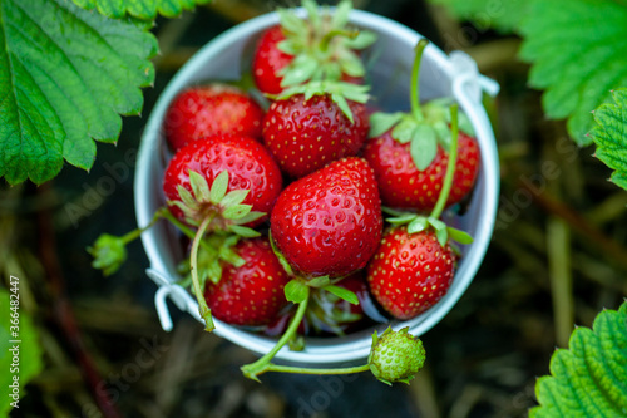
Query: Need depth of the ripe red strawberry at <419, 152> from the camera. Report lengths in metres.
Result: 0.27m, roughly.
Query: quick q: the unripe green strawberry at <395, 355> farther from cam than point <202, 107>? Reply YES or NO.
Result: NO
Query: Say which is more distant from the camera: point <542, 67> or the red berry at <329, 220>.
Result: That would be point <542, 67>.
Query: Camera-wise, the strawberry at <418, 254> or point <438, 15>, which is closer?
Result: It's the strawberry at <418, 254>.
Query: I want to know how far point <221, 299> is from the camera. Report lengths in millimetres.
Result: Approximately 276mm.
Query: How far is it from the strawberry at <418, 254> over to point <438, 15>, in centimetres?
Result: Best guess: 14cm.
